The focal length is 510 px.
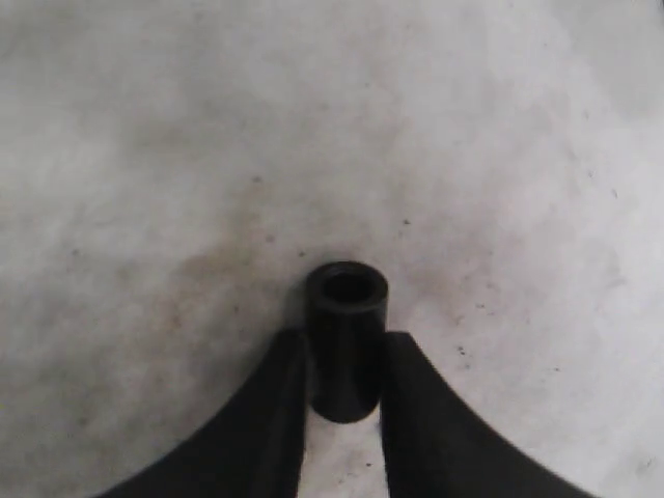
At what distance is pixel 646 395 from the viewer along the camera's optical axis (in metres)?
0.252

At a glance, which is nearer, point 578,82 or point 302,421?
point 302,421

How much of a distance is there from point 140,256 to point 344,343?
0.143ft

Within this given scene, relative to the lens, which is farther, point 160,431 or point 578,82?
point 578,82

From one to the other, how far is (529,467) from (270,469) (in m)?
0.034

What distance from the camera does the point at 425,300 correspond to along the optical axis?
0.140 metres

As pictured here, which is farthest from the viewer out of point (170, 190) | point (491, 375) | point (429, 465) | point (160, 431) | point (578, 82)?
point (491, 375)

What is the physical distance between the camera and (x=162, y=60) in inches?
3.21

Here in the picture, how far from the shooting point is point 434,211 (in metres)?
0.128

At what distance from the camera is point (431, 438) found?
74 millimetres

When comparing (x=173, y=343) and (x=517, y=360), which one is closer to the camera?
(x=173, y=343)

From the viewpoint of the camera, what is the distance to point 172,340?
10.5 cm

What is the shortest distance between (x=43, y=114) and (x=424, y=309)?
102 mm

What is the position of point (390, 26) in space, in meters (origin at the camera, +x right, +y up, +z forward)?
(0.011, 0.039, 0.099)

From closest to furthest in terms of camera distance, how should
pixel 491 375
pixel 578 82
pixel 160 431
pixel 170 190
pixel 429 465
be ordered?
pixel 429 465 < pixel 170 190 < pixel 160 431 < pixel 578 82 < pixel 491 375

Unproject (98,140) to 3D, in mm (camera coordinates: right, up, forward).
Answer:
(-37, 14, 82)

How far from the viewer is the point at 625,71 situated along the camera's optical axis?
142 mm

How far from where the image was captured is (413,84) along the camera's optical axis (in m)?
0.108

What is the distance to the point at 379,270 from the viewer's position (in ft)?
0.414

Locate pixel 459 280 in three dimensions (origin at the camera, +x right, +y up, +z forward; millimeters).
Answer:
(35, -15, 144)

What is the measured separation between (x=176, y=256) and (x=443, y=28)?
0.071 metres

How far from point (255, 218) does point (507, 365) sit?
0.379ft
